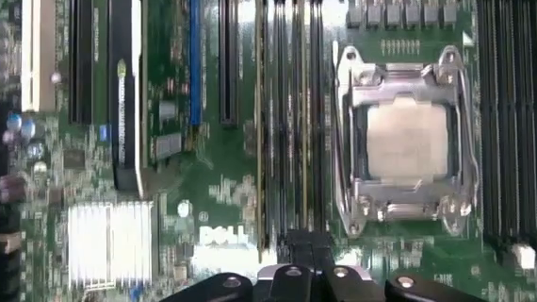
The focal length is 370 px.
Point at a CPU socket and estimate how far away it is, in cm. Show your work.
Position in the image: (405, 164)
Opposite edges: (403, 63), (406, 219)
Apparent span = √((406 - 403)² + (219 - 63)²) = 156 px
True span ≈ 8.5 cm
Depth = focal length · true span / apparent span = 370 · 8.5 / 156 = 20.2 cm
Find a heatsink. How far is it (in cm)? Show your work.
Position in the image: (108, 234)
Opposite edges: (110, 203), (110, 287)
Apparent span = 287 - 203 = 84 px
True span ≈ 4.7 cm
Depth = focal length · true span / apparent span = 370 · 4.7 / 84 = 20.7 cm
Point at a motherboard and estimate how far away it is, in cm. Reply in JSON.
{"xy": [235, 59], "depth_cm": 20.6}
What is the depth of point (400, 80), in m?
0.20
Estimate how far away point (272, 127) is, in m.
0.20
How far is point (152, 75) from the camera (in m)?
0.14
